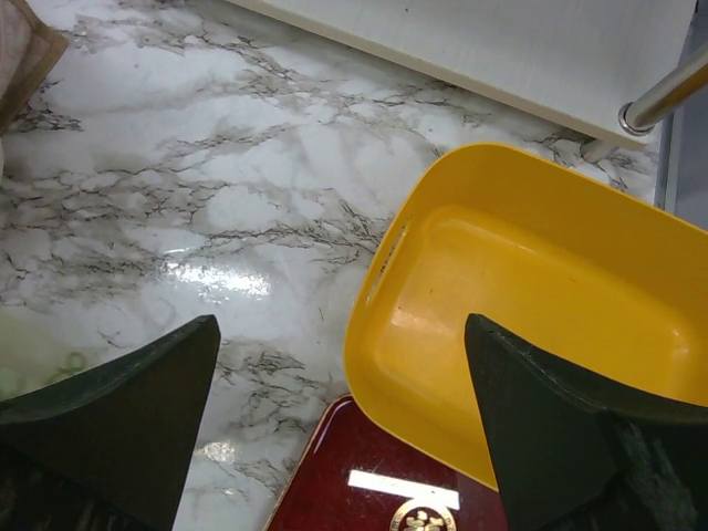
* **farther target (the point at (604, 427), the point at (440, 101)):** the point at (440, 101)
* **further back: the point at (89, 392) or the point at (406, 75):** the point at (406, 75)
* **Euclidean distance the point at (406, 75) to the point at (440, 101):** 4 cm
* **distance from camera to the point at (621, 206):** 30 cm
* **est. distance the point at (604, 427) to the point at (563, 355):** 36 cm
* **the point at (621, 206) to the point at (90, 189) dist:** 45 cm
